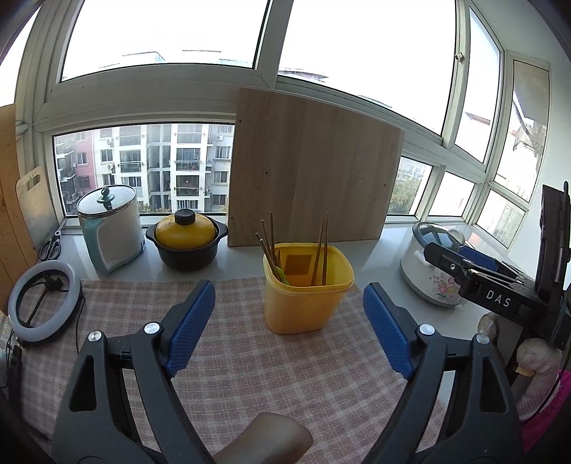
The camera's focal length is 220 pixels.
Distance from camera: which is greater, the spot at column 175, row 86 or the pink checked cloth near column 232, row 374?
The spot at column 175, row 86.
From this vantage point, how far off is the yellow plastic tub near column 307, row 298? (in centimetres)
32 centimetres.
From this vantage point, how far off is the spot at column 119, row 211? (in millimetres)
376 millimetres.
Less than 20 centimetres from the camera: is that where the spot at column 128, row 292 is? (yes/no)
No.
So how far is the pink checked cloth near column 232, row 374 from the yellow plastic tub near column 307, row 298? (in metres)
0.18 metres.
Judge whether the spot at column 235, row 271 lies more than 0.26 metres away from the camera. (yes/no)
Yes.
